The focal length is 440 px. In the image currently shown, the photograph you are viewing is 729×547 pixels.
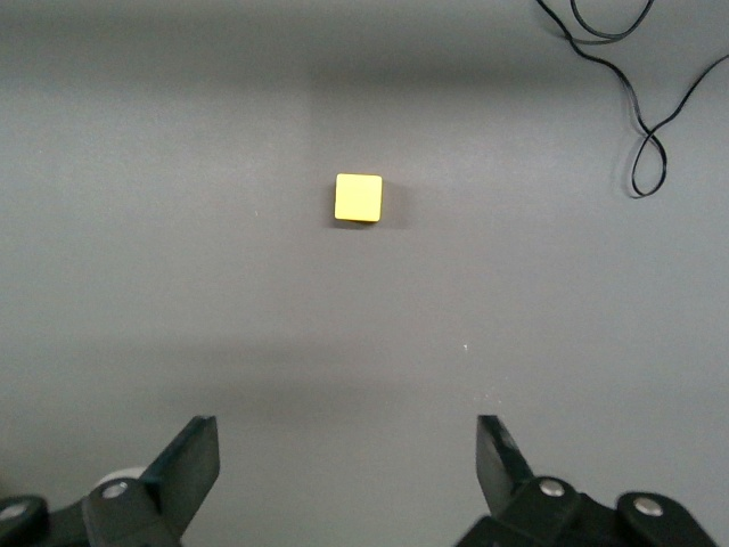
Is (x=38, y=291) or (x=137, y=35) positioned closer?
(x=137, y=35)

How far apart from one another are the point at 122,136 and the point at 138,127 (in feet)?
0.078

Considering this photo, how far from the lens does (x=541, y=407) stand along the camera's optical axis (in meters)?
0.565

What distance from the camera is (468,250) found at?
54.4 centimetres

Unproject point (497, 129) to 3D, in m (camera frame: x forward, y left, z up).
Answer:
(0.524, -0.155, 0.174)

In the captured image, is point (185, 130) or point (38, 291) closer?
point (185, 130)

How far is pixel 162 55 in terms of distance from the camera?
53.2cm

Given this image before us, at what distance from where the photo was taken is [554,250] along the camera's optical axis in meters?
0.539

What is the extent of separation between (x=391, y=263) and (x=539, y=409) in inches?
10.59

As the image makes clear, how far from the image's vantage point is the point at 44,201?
56.3 centimetres

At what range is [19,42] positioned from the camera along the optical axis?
0.539 m

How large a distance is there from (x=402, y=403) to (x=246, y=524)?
281 mm

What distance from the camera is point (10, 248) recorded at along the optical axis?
57.3cm

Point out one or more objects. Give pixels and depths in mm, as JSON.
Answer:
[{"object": "block", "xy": [359, 197], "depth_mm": 492}]

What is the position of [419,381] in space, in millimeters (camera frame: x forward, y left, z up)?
(569, -67, -137)

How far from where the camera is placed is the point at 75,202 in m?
0.561

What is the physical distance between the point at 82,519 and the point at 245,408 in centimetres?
50.8
